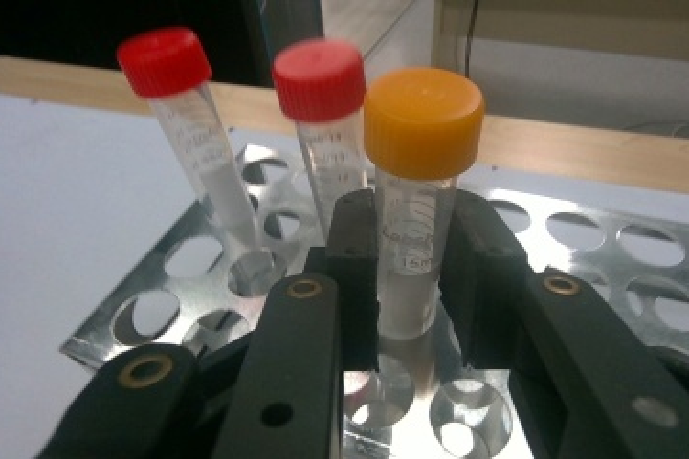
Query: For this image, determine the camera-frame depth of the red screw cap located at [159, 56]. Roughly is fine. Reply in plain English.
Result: The camera is separated from the red screw cap located at [159, 56] by 10 cm.
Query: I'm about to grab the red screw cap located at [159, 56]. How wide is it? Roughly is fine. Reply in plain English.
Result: The breadth of the red screw cap located at [159, 56] is about 2 cm.
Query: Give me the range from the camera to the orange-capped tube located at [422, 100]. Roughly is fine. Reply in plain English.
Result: The orange-capped tube located at [422, 100] is at a depth of 6 cm.
